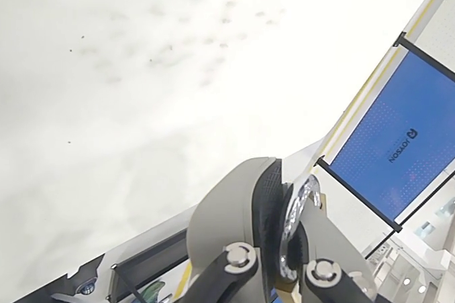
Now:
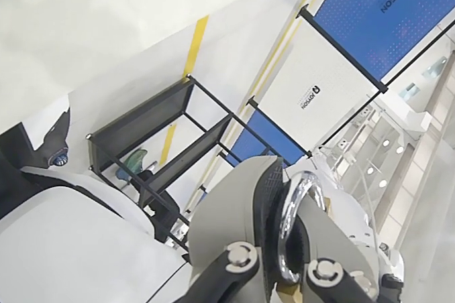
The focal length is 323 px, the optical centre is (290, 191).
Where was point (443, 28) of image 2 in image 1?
[450, 173]
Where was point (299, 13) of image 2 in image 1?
[316, 162]
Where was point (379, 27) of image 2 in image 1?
[389, 174]
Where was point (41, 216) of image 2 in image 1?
out of view
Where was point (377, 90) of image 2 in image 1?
[392, 230]
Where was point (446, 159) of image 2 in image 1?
out of view
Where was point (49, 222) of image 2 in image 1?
out of view
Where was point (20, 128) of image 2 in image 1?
hidden
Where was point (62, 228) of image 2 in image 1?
out of view
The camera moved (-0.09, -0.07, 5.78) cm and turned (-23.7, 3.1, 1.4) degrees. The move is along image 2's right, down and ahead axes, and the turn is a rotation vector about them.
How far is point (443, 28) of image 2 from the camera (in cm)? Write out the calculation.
In image 1: (450, 173)
Lens distortion: small
With the camera's turn undone = (450, 173) rotated by (23.7, -3.1, -1.4) degrees = (444, 25)
Parallax in y = 25 - 28 = -3 px, too small to triangulate
Estimated depth ~ 261.1 cm
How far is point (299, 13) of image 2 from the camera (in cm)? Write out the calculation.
In image 1: (316, 162)
Lens distortion: small
With the camera's turn undone = (316, 162) rotated by (23.7, -3.1, -1.4) degrees = (298, 13)
Parallax in x = 298 - 299 = -1 px, too small to triangulate
Estimated depth ~ 313.8 cm
